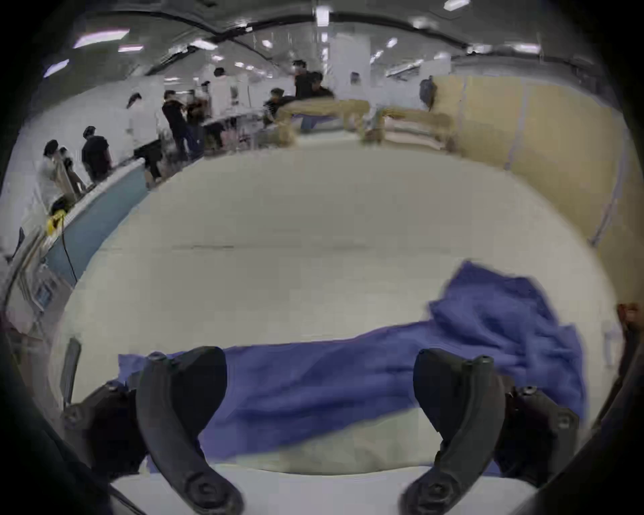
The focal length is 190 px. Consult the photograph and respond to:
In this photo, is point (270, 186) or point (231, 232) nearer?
point (231, 232)

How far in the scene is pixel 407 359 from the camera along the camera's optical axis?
171 millimetres

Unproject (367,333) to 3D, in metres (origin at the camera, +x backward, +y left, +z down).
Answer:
(-0.198, -0.050, 0.083)

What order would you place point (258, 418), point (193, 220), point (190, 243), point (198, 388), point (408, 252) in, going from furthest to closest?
point (193, 220)
point (190, 243)
point (408, 252)
point (258, 418)
point (198, 388)

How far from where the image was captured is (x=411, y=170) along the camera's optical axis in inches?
21.59

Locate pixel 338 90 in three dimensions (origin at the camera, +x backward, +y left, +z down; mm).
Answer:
(-4274, -486, -5083)

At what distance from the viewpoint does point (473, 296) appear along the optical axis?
0.210 meters

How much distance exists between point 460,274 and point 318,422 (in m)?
0.271

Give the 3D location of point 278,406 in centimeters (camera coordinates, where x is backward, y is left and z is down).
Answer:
(-14.4, 4.1, 14.2)

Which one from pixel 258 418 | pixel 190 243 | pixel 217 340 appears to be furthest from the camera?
pixel 190 243

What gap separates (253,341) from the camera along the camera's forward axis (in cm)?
19.7

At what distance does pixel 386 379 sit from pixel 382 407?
2.9 centimetres

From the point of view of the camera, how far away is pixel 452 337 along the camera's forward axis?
180mm

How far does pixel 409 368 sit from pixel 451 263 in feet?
0.602

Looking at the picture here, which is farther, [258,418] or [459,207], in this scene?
[459,207]

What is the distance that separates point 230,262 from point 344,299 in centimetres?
19.3

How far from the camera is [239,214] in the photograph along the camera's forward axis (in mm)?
396

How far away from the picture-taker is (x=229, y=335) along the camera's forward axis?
7.98 inches

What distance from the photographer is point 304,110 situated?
806 millimetres

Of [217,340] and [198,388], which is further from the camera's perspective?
[217,340]

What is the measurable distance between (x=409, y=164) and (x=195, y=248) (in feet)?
2.336

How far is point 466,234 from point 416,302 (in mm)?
212

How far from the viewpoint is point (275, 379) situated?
0.165m
